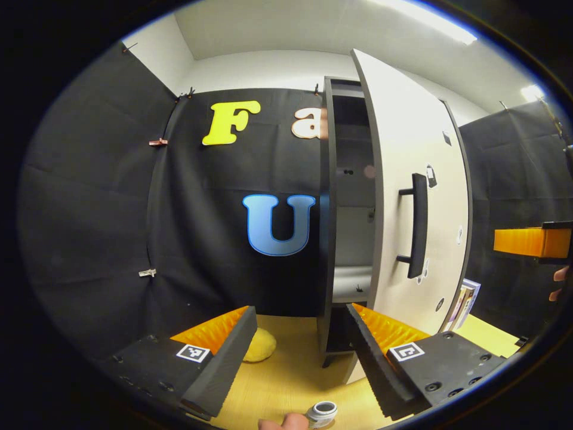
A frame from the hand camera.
### How far is point (327, 264) from where the picture was taken? A rough figure will do. Tell me briefly.
Around 14 inches.

### Calculate the distance from the grey shelf at (351, 285) to point (268, 209). A rough figure will do. Tell me briefly.
roughly 19 inches

### The grey shelf at (351, 285) — depth? A rough figure will do. Tell me briefly.
Looks like 17 inches.

### If I'm looking through this camera, how far away is point (257, 149)? A rough figure will do. Answer in a sentence.
Its depth is about 32 inches.

### Please compute the straight-line distance between point (200, 197) and point (327, 264). A rough figure will do. Tell me briefly.
Estimated: 27 inches.

### In this picture, how far from the camera is point (200, 197)? A rough figure will do. Tell me briefly.
31 inches from the camera.

### the depth at point (246, 130)? A rough figure will do. Tell me briefly.
Depth: 32 inches.

### Say the depth of point (268, 209). A rough figure will do. Tell me briefly.
Looks like 31 inches.

